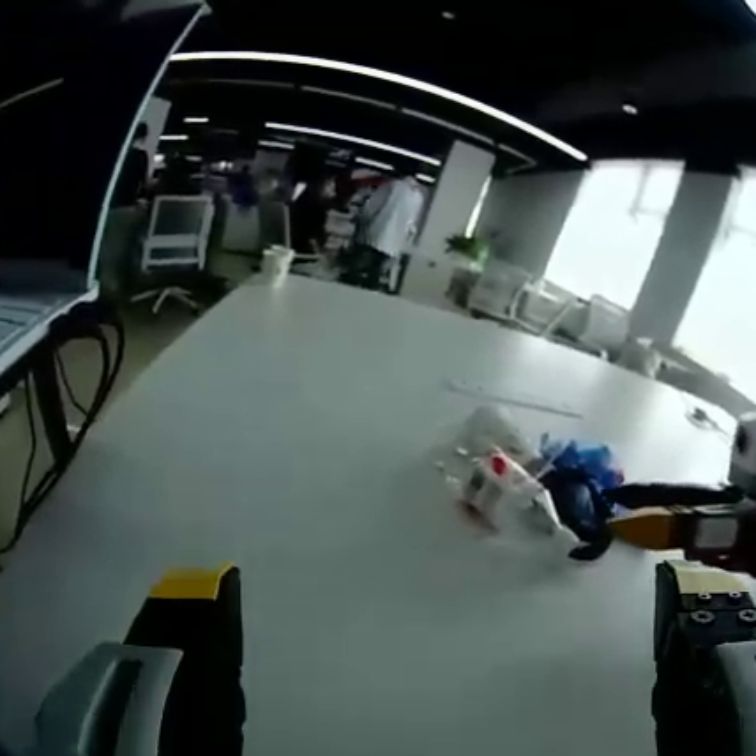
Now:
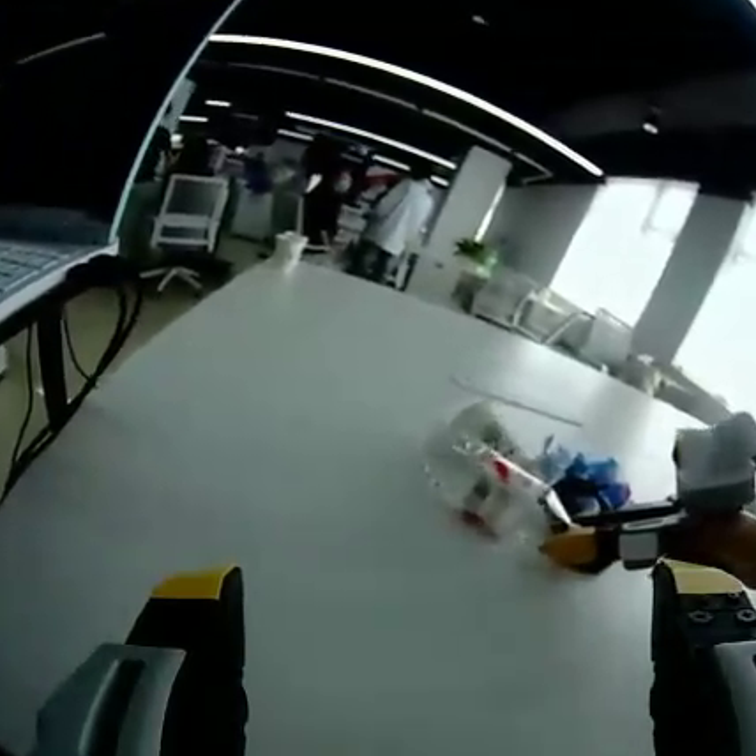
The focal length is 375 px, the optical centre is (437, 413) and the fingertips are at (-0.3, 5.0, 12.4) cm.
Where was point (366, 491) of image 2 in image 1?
[368, 502]
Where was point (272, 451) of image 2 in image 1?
[271, 470]
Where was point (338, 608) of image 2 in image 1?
[340, 614]
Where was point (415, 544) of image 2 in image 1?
[419, 551]
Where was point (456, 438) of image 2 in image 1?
[461, 442]
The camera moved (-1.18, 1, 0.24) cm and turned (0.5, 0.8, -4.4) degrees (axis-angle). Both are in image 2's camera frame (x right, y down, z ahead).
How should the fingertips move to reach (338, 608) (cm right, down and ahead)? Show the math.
Match in image 1: (340, 614)
Lens distortion: too large to triangulate
Depth by eye ≈ 20.7 cm
Right of the camera ≈ -6.3 cm
Down from the camera ≈ 12.2 cm
Offset = (right, down, depth) − fingertips = (-6.3, 12.2, 20.7) − (-0.3, 5.0, 12.4) = (-6.0, 7.2, 8.3) cm
Between the fingers? no
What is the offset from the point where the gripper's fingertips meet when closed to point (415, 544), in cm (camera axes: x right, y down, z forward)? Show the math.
Match in image 1: (419, 551)
Lens distortion: too large to triangulate
Depth by eye ≈ 28.4 cm
Right of the camera ≈ -1.7 cm
Down from the camera ≈ 10.4 cm
Offset = (right, down, depth) − fingertips = (-1.7, 10.4, 28.4) − (-0.3, 5.0, 12.4) = (-1.4, 5.4, 16.0) cm
Between the fingers? no
